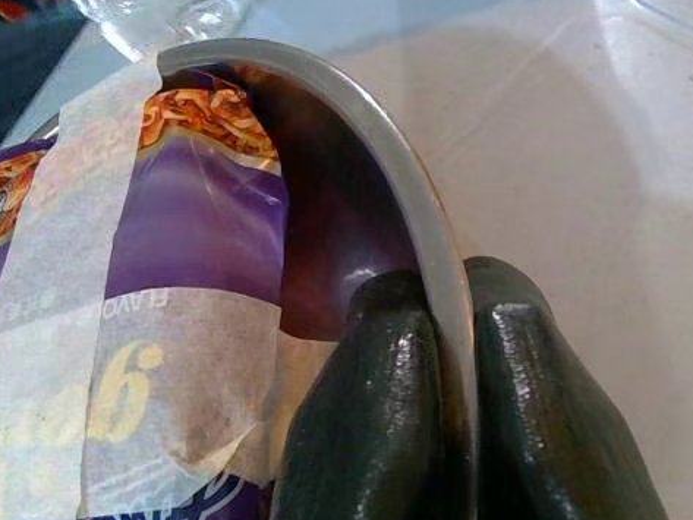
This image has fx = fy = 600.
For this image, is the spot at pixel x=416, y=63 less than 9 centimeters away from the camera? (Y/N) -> N
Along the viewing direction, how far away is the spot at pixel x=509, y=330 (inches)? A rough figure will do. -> approx. 3 inches
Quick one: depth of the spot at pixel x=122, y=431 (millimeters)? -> approx. 91 millimeters
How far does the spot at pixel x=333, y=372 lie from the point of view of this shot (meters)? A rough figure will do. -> approx. 0.07 meters
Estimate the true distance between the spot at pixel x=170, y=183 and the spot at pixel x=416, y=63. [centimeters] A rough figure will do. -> approx. 9 centimeters
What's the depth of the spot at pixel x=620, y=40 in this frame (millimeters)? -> approx. 134 millimeters
